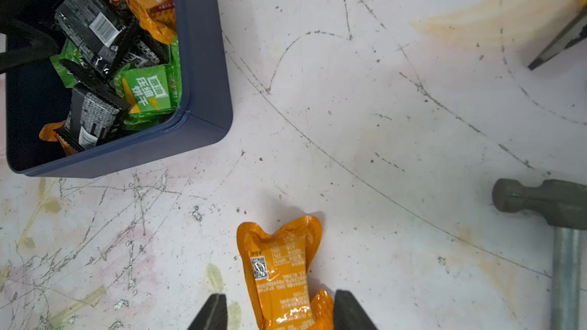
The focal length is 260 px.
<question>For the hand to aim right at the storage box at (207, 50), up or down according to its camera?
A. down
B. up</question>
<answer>B</answer>
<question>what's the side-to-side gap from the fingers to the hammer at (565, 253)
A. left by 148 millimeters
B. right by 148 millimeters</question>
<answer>B</answer>
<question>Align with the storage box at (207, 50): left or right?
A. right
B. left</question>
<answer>B</answer>
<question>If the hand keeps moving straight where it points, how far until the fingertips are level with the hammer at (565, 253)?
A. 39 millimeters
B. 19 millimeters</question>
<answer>A</answer>
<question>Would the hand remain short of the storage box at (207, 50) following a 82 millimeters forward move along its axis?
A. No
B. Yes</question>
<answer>B</answer>
